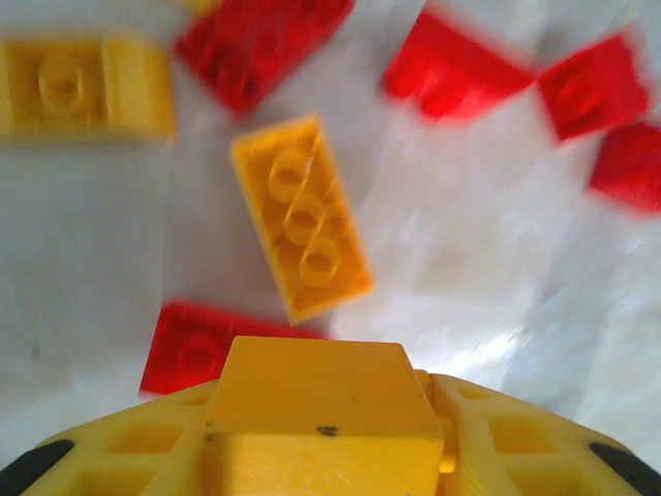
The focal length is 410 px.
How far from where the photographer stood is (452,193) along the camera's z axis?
17.1 cm

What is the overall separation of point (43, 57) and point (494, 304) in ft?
0.62

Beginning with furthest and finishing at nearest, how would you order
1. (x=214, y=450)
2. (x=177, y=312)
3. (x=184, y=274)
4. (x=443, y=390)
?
(x=184, y=274) > (x=177, y=312) > (x=443, y=390) > (x=214, y=450)

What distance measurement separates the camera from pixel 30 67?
0.428 feet

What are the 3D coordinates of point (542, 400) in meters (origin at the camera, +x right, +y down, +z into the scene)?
(0.097, 0.066, 0.178)

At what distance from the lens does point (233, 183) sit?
159mm

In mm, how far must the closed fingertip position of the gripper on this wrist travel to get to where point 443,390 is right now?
27

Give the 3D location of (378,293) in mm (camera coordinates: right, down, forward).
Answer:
(23, 18, 168)

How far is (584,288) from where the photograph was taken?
0.18 metres

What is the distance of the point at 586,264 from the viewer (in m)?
0.18

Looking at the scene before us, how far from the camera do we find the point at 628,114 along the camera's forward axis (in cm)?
14.6

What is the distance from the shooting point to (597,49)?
144 millimetres

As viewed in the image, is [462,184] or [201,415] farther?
[462,184]

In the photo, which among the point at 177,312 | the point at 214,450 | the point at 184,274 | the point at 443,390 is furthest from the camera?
the point at 184,274

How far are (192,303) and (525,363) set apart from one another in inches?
5.65

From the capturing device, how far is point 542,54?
0.17 meters

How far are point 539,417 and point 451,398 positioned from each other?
0.01 m

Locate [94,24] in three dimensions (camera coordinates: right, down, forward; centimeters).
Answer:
(-8.6, -8.5, 15.1)

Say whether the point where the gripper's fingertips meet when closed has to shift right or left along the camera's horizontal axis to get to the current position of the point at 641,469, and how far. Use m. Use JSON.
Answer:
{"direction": "right", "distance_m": 0.044}

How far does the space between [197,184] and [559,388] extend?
0.583 feet

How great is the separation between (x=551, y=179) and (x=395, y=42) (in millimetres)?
89

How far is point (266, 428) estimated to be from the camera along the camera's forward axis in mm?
61

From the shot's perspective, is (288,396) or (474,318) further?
(474,318)

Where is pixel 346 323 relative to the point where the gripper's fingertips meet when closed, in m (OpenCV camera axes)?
(0.009, -0.005, 0.073)

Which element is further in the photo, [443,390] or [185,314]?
[185,314]

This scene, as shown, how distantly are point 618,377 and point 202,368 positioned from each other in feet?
0.60

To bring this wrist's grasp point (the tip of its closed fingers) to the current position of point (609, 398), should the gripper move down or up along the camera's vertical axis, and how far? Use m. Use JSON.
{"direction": "down", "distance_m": 0.032}
